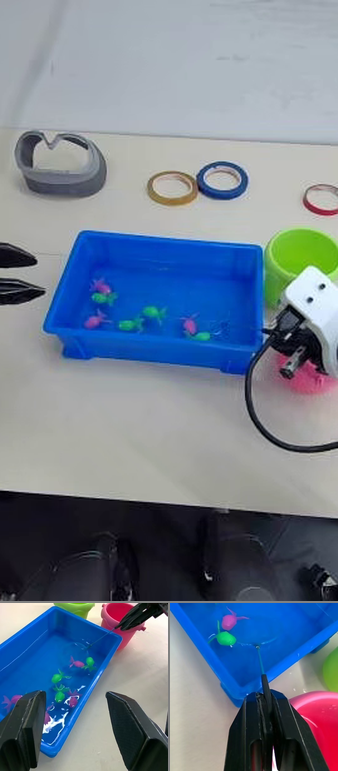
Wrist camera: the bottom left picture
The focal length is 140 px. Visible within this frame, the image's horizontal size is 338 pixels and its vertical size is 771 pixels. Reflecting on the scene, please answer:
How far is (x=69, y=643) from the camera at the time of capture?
0.37 metres

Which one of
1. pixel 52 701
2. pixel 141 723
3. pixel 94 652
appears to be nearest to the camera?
pixel 141 723

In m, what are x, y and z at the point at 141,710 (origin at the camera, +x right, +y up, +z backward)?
(0.029, -0.012, -0.071)

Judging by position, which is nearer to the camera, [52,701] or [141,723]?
[141,723]

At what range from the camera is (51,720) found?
238mm

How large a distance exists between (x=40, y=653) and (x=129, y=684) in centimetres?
23.7

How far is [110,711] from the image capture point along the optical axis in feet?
0.31

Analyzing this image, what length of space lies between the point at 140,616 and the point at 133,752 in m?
0.29

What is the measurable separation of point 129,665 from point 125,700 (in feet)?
1.13

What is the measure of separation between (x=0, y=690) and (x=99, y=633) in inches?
9.83

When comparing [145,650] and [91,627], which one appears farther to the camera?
[145,650]

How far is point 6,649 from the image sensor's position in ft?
0.78

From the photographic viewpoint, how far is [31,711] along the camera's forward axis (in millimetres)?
63

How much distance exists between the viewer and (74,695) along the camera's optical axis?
0.27m

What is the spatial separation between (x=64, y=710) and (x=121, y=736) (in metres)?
0.19

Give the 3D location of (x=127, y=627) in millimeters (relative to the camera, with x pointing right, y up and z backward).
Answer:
(97, 133, -314)

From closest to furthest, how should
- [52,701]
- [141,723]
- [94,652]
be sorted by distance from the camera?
[141,723]
[52,701]
[94,652]

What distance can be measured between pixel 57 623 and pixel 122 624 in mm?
162

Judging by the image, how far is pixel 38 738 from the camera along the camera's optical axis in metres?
0.07

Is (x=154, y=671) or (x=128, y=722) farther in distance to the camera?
(x=154, y=671)

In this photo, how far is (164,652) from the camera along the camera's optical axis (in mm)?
462

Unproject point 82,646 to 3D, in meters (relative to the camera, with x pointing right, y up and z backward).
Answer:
(-0.007, 0.107, -0.362)

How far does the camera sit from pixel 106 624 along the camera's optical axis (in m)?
0.36
